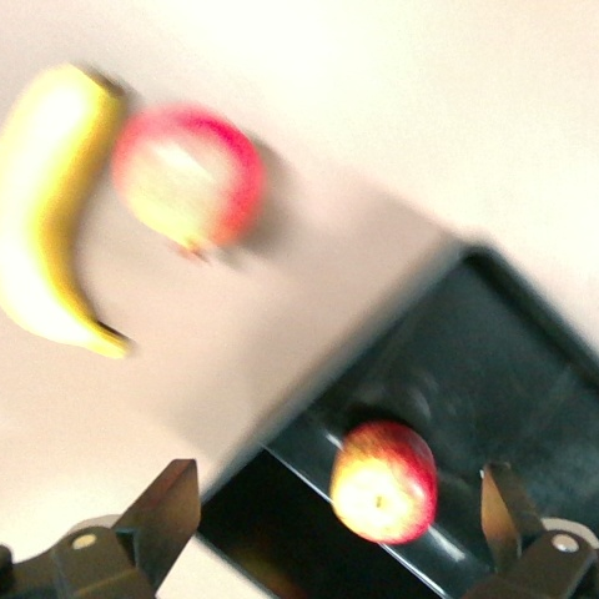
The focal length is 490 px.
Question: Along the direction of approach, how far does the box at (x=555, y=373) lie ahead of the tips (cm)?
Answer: roughly 16.6 centimetres

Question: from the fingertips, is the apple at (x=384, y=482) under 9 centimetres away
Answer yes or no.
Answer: no

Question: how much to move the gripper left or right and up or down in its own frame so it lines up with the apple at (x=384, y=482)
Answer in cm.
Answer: 1.9 centimetres right and 5.6 centimetres down

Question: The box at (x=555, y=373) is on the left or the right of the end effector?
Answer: right

